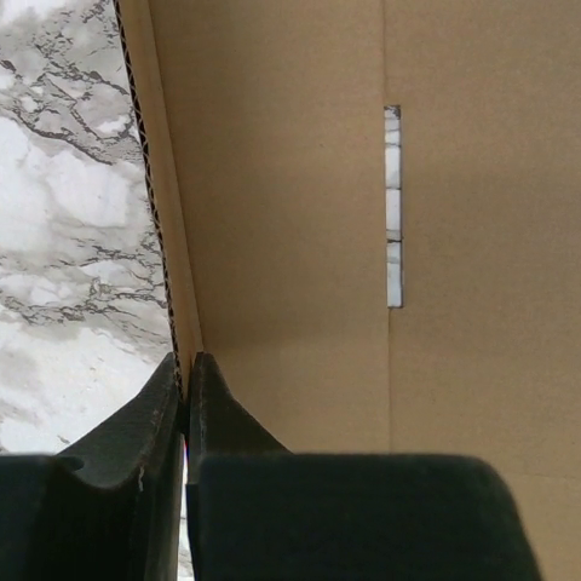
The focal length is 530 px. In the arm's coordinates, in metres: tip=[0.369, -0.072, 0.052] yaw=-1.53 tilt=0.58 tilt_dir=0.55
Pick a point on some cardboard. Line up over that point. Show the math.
Cardboard: pixel (541, 368)
Spot straight below the gripper: (222, 320)
Offset right in the image ≈ 0.098 m
Offset up in the image ≈ -0.004 m
Image right, in the arm's axes = (cos(yaw), sin(yaw)) = (cos(-1.53), sin(-1.53)) = (0.041, -0.999)
Image up, in the arm's axes = (-sin(yaw), cos(yaw)) = (0.999, 0.041)
Move = offset right · image right + offset up · image up = 0.098 · (0.041, -0.999) + (-0.004) · (0.999, 0.041) = (0.000, -0.098) m
Goal = tip + move = (0.369, -0.072) + (0.000, -0.098) = (0.369, -0.170) m
Distance to move = √(0.000² + (-0.098)²) = 0.098 m
Already lined up (within 0.02 m)? 0.098 ≥ 0.02, so no
